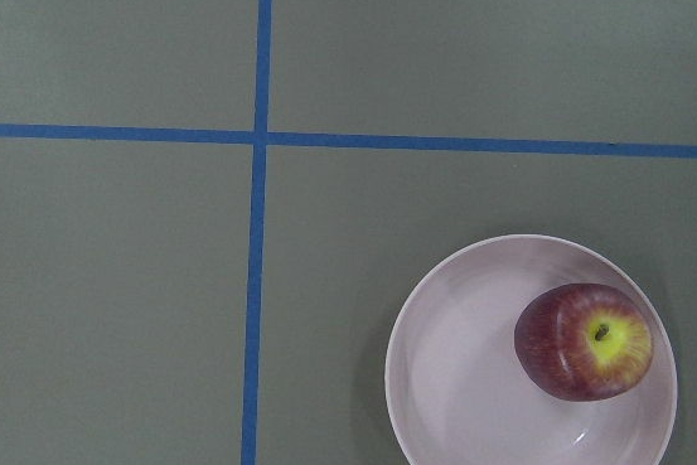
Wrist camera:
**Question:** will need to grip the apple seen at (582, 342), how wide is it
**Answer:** 3.1 inches

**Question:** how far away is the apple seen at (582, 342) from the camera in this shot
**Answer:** 13.9 inches

